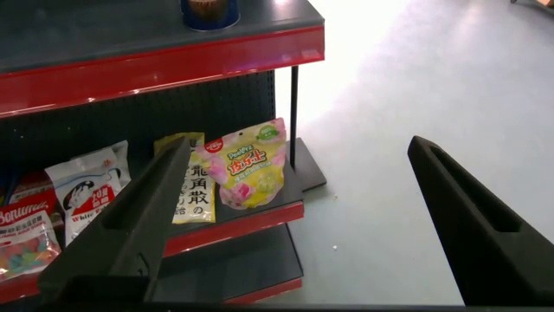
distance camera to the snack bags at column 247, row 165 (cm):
58
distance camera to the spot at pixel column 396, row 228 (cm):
121
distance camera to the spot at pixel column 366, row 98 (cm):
166
